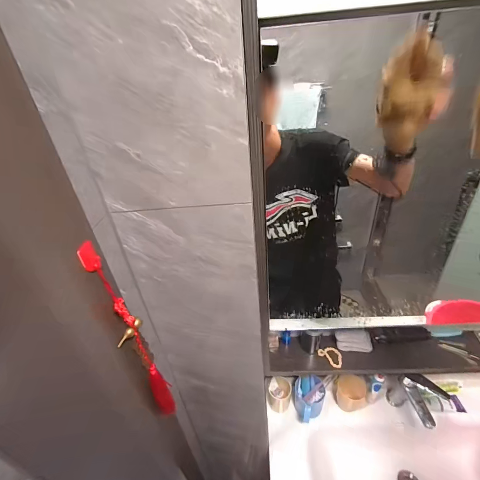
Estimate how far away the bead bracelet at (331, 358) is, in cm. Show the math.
Opposite edges: (318, 349), (341, 368)
Actual span ≈ 7.7 cm
Apparent span = √((341 - 318)² + (368 - 349)²) = 30 px
Focal length ≈ 270 px
Depth = focal length · actual span / apparent span = 270 · 7.7 / 30 = 69.3 cm
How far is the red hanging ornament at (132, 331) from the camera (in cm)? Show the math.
Opposite edges: (85, 241), (166, 414)
Actual span ≈ 25.5 cm
Apparent span = √((166 - 85)² + (414 - 241)²) = 191 px
Depth = focal length · actual span / apparent span = 270 · 25.5 / 191 = 36.0 cm
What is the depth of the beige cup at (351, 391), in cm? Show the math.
Opposite edges: (351, 374), (351, 412)
Actual span ≈ 11.4 cm
Apparent span = 412 - 374 = 38 px
Depth = focal length · actual span / apparent span = 270 · 11.4 / 38 = 81.0 cm
